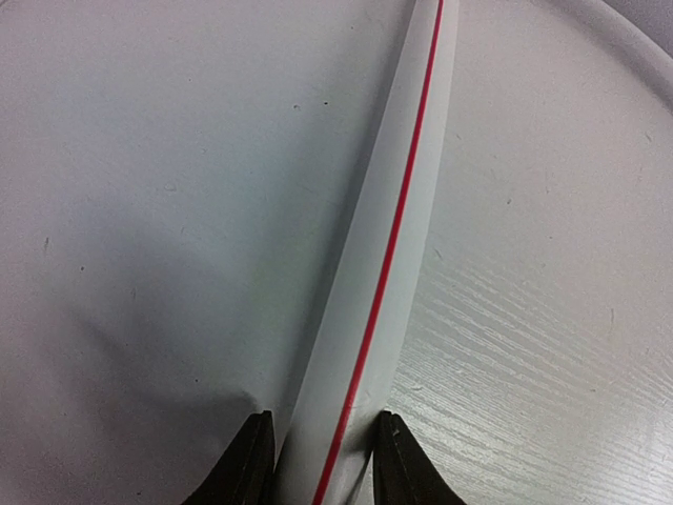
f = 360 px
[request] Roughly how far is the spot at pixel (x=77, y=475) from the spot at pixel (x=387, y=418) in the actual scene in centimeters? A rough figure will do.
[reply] 11 centimetres.
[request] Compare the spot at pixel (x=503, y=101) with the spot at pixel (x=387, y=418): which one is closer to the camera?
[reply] The spot at pixel (x=387, y=418).
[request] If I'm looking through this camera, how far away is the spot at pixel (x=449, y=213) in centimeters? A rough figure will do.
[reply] 12 centimetres.
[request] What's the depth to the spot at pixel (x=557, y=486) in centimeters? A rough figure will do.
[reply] 9 centimetres.
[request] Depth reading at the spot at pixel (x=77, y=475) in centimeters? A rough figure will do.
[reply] 8 centimetres.
